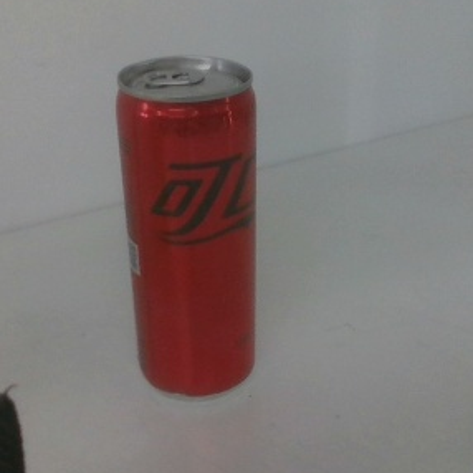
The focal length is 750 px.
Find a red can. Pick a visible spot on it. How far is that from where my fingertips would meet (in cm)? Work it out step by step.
Where the fingertips would meet: pixel (256, 433), depth ≈ 11.9 cm
Red can: pixel (186, 95), depth ≈ 27.0 cm
Ahead = object depth - fingertip depth = 27.0 - 11.9 = 15.1 cm
Right of the fingertips ≈ -2.1 cm
Down from the fingertips ≈ -8.6 cm
Straight-line distance = √(ahead² + right² + down²) = √(15.1² + (-2.1)² + (-8.6)²) = 17.5 cm
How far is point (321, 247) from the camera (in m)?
0.478
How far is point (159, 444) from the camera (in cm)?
33.0
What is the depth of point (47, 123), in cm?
49.8
